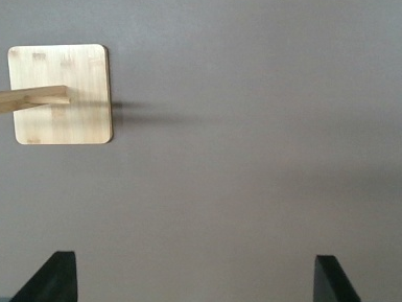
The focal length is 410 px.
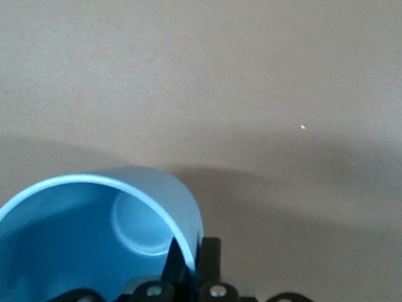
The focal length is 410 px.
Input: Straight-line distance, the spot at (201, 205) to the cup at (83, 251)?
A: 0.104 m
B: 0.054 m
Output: A
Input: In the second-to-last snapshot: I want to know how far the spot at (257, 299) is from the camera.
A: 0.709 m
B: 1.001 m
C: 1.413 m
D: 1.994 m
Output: A
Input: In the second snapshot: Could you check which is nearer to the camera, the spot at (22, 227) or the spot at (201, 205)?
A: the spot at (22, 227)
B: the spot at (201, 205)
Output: A
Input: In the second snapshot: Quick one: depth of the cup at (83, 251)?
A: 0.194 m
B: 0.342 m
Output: A
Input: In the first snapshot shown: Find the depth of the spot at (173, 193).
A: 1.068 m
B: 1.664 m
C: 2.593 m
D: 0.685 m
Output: D
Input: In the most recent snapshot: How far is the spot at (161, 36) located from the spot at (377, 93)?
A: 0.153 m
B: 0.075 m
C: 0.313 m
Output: A
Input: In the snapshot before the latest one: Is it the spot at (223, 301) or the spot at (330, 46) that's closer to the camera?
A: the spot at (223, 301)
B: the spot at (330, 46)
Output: B
